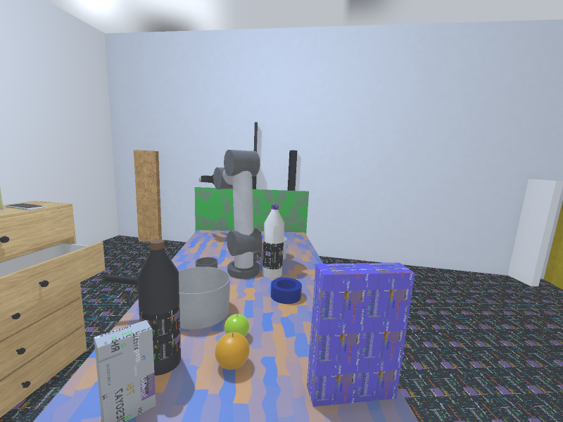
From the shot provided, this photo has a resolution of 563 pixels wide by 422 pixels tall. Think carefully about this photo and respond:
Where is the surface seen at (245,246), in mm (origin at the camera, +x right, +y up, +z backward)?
(-149, -149, -1146)

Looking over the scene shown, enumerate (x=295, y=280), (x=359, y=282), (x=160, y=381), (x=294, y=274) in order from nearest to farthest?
(x=359, y=282) < (x=160, y=381) < (x=295, y=280) < (x=294, y=274)

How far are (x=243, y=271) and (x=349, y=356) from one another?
2.179 ft

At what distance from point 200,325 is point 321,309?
451 mm

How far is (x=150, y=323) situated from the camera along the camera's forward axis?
61.1 cm

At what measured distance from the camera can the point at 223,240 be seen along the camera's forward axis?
1662mm

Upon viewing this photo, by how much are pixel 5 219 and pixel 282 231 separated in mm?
1129

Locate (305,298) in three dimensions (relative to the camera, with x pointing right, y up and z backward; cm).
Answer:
(8.8, -32.6, -102.0)

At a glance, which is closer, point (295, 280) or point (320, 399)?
point (320, 399)

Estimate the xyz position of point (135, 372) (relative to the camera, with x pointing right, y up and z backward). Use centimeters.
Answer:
(-27.7, -30.6, -52.0)

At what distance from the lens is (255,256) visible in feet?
4.46

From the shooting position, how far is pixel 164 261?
61.5 centimetres

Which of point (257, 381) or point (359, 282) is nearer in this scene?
point (359, 282)

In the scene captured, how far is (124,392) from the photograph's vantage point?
0.51m

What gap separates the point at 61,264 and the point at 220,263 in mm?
676

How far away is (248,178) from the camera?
114.4 cm

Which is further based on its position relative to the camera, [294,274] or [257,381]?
[294,274]

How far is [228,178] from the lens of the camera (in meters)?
1.28

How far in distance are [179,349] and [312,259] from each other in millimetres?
852

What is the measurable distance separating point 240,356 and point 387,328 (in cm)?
33.9

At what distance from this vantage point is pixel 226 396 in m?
0.59

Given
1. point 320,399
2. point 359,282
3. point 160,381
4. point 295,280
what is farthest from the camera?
point 295,280

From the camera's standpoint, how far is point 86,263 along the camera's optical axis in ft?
4.33
